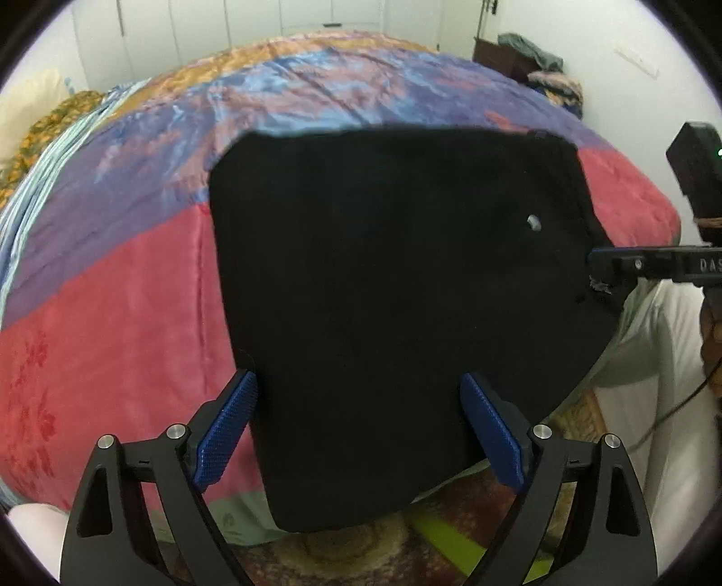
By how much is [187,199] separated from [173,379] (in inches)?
7.49

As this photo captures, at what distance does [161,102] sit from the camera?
43.5 cm

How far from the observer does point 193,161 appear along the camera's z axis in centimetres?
27.1

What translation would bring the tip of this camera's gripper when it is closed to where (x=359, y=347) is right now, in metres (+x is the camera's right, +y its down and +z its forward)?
(0.001, -0.011, 0.001)

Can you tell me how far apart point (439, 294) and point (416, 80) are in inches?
19.39

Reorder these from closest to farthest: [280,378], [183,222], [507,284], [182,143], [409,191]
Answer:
1. [280,378]
2. [507,284]
3. [409,191]
4. [183,222]
5. [182,143]

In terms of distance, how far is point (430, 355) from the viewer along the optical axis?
130mm

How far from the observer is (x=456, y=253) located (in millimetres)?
155

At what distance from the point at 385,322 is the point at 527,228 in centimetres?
12.5

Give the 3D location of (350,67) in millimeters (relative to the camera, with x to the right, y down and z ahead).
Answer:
(-15, -488, 438)

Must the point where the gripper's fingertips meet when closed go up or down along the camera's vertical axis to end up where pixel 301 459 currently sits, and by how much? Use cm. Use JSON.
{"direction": "down", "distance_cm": 3.7}

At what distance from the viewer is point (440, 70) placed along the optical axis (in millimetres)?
453

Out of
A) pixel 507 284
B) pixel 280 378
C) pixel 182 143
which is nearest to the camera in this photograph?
pixel 280 378

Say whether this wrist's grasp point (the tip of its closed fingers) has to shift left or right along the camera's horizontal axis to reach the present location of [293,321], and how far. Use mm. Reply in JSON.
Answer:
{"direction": "left", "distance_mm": 32}

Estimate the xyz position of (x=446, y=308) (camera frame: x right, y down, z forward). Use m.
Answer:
(0.047, 0.005, 0.141)

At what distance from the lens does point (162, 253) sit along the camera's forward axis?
0.196 meters

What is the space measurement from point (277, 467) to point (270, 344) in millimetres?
61

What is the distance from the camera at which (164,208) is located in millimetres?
229

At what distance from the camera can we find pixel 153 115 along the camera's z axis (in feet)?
1.259

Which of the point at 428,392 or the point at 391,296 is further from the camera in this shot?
the point at 391,296

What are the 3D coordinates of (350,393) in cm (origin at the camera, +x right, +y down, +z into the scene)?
(-0.3, 4.3, 12.1)

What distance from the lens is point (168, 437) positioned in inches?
2.41

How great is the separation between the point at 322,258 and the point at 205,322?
88 mm

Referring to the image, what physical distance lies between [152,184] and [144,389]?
0.861 ft

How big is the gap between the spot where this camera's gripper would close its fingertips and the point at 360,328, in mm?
21

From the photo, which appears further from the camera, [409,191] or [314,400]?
[409,191]

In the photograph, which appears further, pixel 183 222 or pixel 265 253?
pixel 183 222
